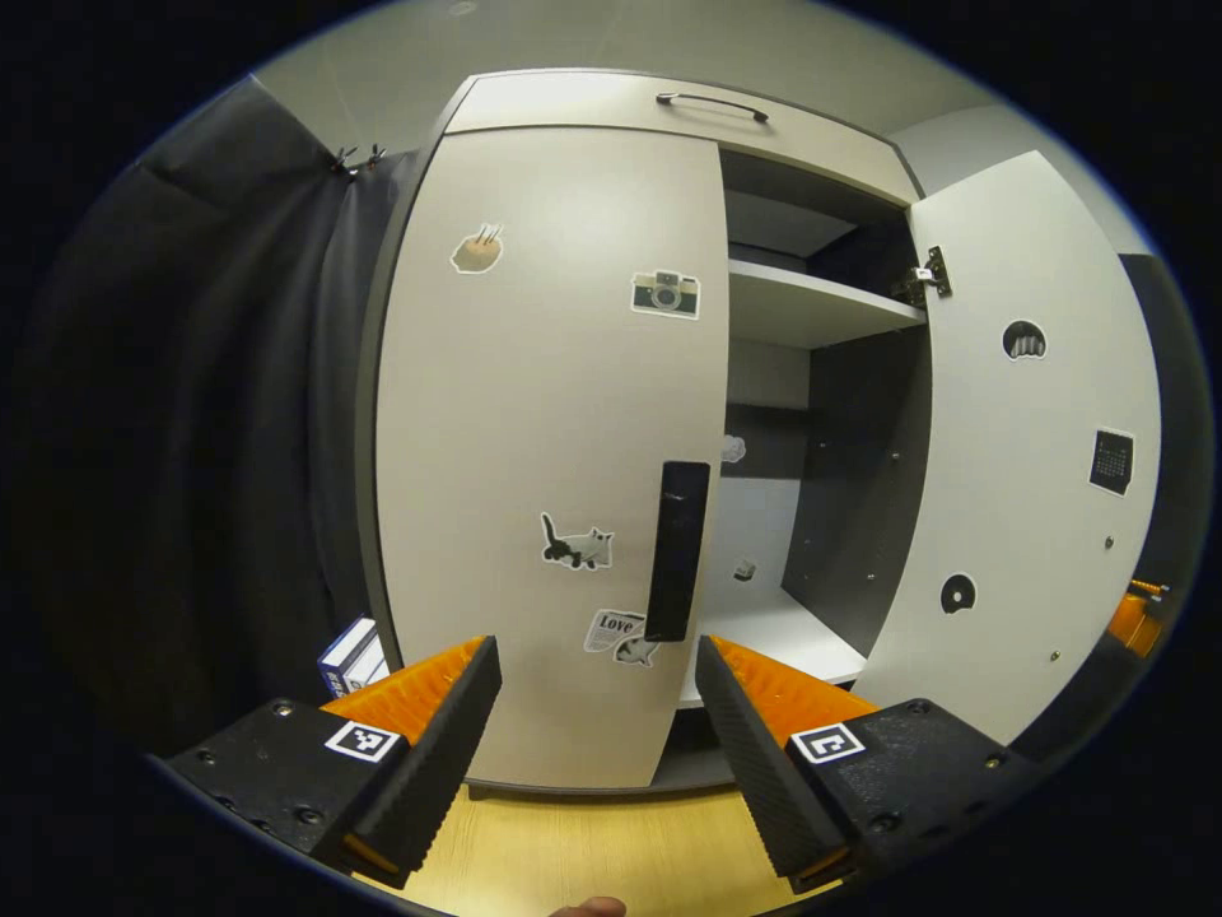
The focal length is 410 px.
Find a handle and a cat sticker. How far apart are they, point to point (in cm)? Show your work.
Handle: pixel (684, 485), depth ~ 24.7 cm
Cat sticker: pixel (577, 549), depth ~ 28.7 cm
Gap in the image plane ~ 8.8 cm
Depth gap = 28.7 - 24.7 = 4.0 cm
Straight-line distance = sqrt(gap in the image plane**2 + depth gap**2) = sqrt(8.8**2 + 4.0**2) = 9.7 cm
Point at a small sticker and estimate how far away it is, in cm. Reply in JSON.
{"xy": [480, 250], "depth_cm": 25.3}
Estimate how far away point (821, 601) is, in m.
0.498
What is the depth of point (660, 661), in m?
0.306
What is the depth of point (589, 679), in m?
0.309
